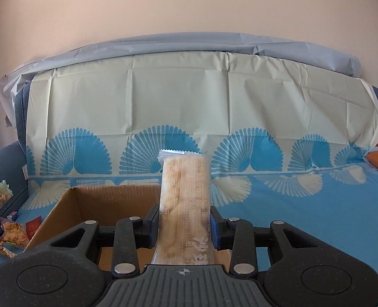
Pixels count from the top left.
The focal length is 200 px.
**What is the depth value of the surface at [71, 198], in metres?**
About 0.351 metres.

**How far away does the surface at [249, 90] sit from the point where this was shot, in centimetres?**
Roughly 65.2 centimetres from the viewpoint.

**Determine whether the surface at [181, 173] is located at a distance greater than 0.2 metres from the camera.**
No.

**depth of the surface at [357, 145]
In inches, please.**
Roughly 29.1 inches from the viewpoint.

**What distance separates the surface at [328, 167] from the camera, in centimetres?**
It's about 70.7 centimetres away.

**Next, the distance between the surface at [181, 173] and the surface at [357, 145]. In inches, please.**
Around 40.5 inches, point to point.

